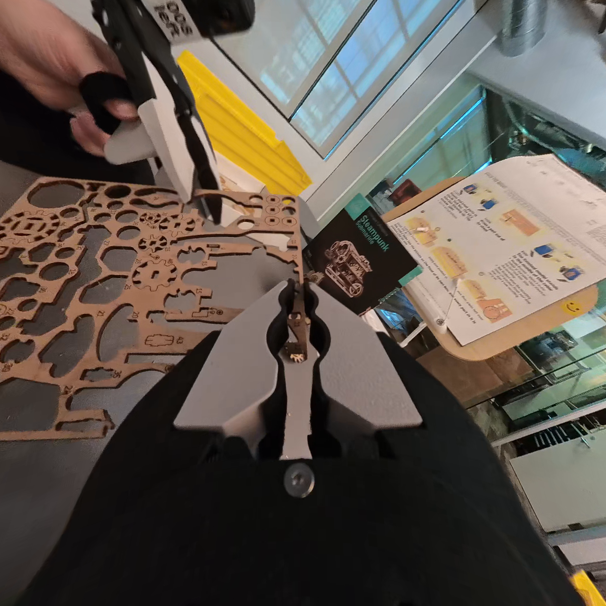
Input: depth of the point at (x=531, y=137)
Answer in centimeters. No need to be exact. Digits only.
Output: 315
Input: what is distance of the point at (x=509, y=0) to the camera
Answer in centimeters. No need to be exact. Digits only.
Output: 215
Input: I want to know how far the point at (x=147, y=418) is from the camera. Answer in centimeters. No need to be exact. Digits only.
Output: 7
Input: The point at (x=102, y=18) is how far from the camera (centimeters)? No need to be exact. Digits only.
Output: 19
Input: Can you estimate how far the point at (x=202, y=325) is from the point at (x=48, y=14) (centimeters)? No need to be exact. Digits only.
Output: 24
Input: How far does the camera sit from the point at (x=48, y=14) (centimeters)? No need to be exact. Digits only.
Output: 17
